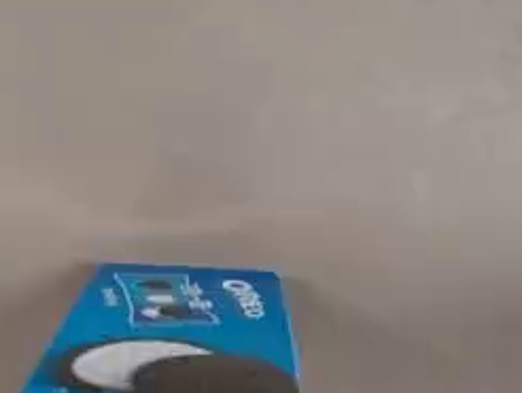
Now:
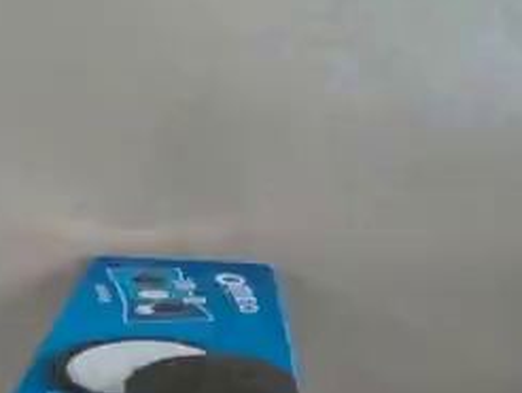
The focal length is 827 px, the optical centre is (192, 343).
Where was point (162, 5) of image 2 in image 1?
[259, 133]
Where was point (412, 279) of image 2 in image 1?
[482, 383]
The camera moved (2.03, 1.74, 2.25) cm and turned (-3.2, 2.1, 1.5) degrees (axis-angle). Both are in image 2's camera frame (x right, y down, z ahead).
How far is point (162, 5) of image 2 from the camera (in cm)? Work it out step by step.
In image 1: (259, 133)
Lens distortion: small
With the camera's turn undone = (259, 133) rotated by (3.2, -2.1, -1.5) degrees = (223, 82)
Shift in y = 82 − 5 = 77 px
Pixels from centre = 82 − 343 = -261 px
Depth = (focal length × move down − pixels from centre × move ahead) ÷ shift = (827 × 1.74 − (-261) × 2.25) ÷ 77 = (1438.98 − (-587.25)) ÷ 77 = 2026.23 ÷ 77 = 26.3 cm
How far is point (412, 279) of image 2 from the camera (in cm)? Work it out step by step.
In image 1: (482, 383)
Lens distortion: small
With the camera's turn undone = (482, 383) rotated by (3.2, -2.1, -1.5) degrees = (448, 329)
Shift in y = 329 − 279 = 50 px
Pixels from centre = 329 − 343 = -14 px
Depth = (focal length × move down − pixels from centre × move ahead) ÷ shift = (827 × 1.74 − (-14) × 2.25) ÷ 50 = (1438.98 − (-31.5)) ÷ 50 = 1470.48 ÷ 50 = 29.4 cm
